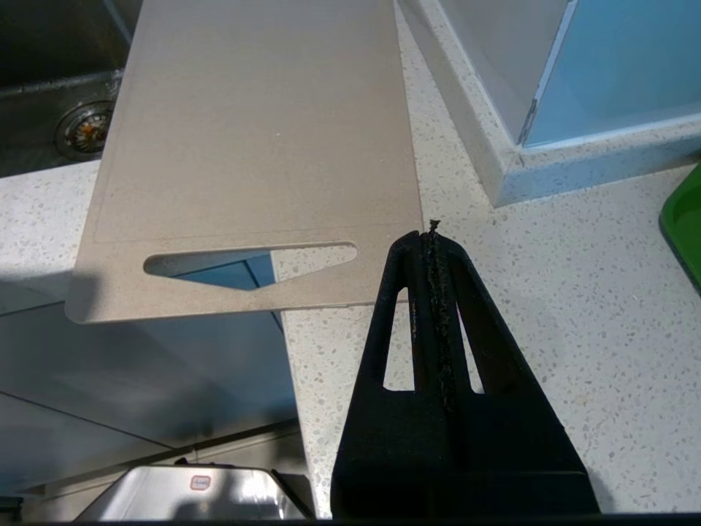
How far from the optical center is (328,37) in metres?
0.459

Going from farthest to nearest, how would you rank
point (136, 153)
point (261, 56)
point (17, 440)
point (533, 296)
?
point (17, 440), point (261, 56), point (136, 153), point (533, 296)

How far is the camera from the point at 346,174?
0.373 metres

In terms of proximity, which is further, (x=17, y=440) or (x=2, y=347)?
(x=17, y=440)

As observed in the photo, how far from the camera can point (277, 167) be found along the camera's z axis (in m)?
0.380

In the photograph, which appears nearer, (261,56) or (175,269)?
(175,269)

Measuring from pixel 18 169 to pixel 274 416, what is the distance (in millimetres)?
604

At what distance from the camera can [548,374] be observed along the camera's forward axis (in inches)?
11.41

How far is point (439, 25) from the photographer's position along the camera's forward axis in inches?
15.33

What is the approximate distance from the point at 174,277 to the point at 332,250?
0.115 m

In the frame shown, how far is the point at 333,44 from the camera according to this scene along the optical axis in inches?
17.86

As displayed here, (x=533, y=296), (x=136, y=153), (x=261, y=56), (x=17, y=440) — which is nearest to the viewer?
(x=533, y=296)

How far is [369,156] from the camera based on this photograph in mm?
381

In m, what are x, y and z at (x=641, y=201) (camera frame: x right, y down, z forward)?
(0.225, -0.048, 0.350)

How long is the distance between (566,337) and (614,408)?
0.051 m

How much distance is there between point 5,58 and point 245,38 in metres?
0.467

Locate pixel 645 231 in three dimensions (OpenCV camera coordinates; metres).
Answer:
(0.220, -0.024, 0.337)

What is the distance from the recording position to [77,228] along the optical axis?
36.3 cm

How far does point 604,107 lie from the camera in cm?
30.3

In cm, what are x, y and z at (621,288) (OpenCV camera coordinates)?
(18.9, 1.8, 31.6)

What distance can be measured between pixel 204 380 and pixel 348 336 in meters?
0.413

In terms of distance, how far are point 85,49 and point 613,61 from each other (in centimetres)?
72.9

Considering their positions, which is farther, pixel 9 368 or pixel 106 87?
pixel 106 87
